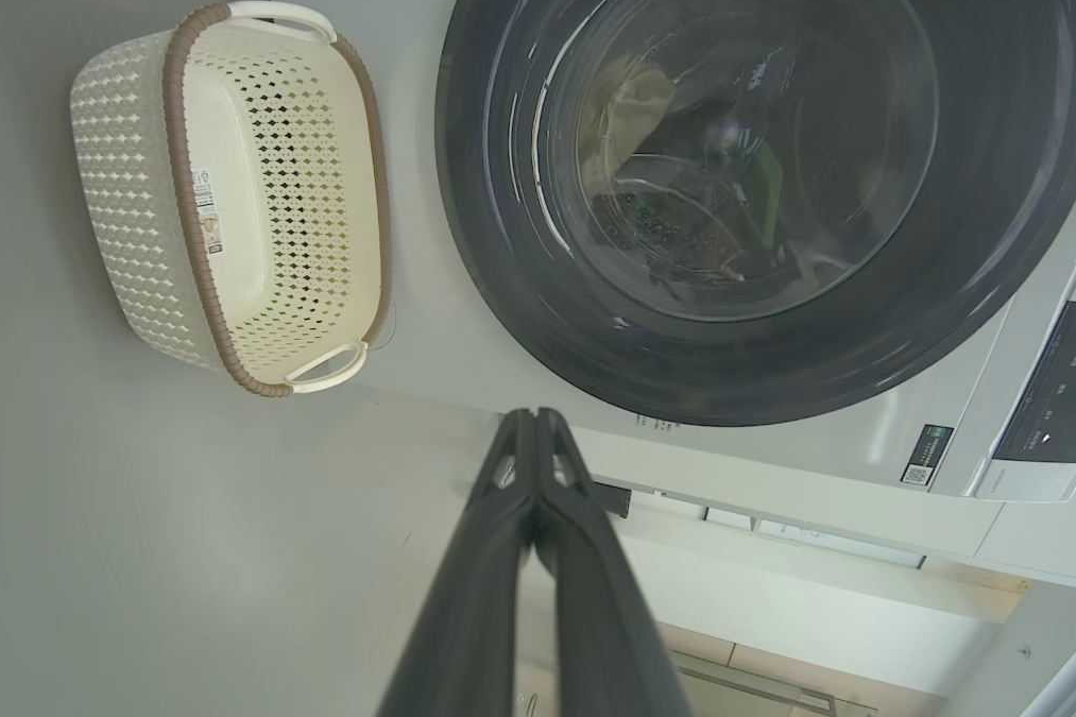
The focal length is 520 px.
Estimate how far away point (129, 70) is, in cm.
30.8
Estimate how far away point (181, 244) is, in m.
0.32
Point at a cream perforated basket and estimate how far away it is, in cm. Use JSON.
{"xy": [222, 108], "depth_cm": 48.7}
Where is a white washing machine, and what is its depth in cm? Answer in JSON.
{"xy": [803, 209], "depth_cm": 44.3}
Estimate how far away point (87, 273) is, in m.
0.41
